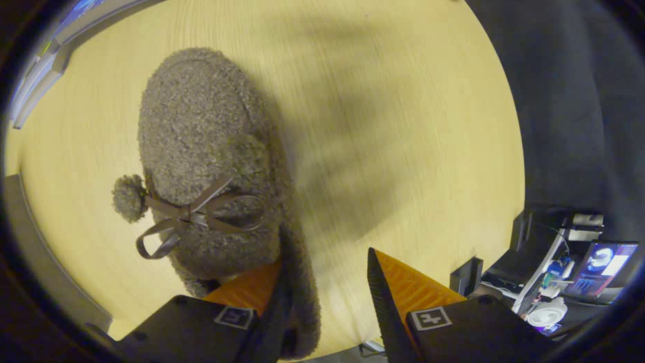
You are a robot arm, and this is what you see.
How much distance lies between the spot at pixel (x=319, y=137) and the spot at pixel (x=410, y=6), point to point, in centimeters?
24.0 centimeters
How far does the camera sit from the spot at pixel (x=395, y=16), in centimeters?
18.2 centimeters
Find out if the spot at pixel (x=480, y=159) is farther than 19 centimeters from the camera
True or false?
True
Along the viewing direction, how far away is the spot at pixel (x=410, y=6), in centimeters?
18.6 centimeters
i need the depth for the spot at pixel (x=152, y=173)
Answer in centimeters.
9.5 centimeters
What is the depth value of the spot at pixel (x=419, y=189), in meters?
0.211 meters
